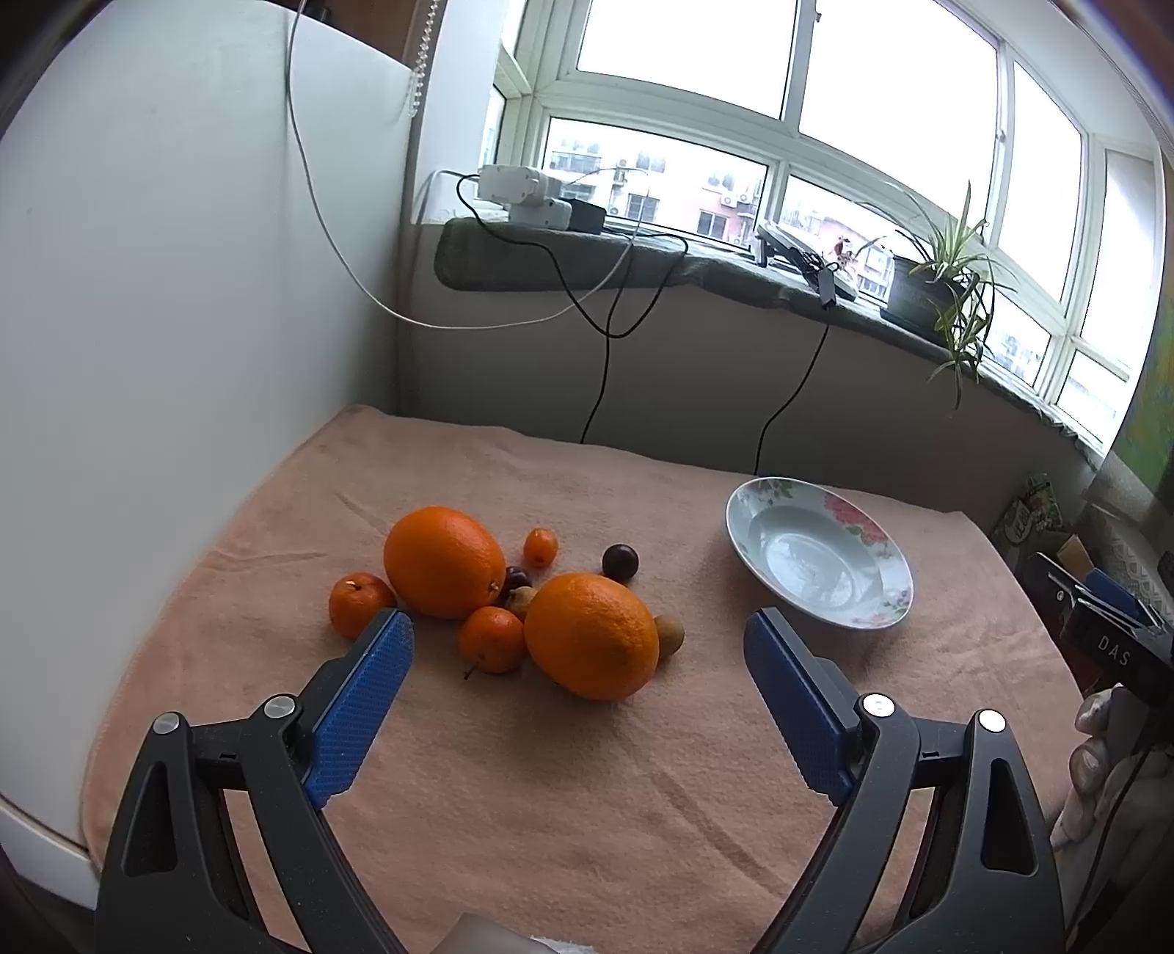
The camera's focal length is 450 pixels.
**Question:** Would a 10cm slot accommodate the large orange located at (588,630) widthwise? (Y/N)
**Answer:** Y

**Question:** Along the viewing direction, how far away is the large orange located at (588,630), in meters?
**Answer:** Its depth is about 0.196m.

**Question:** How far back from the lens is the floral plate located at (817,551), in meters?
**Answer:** Depth: 0.356m.

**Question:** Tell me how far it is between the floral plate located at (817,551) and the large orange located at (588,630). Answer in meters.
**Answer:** About 0.261m apart.

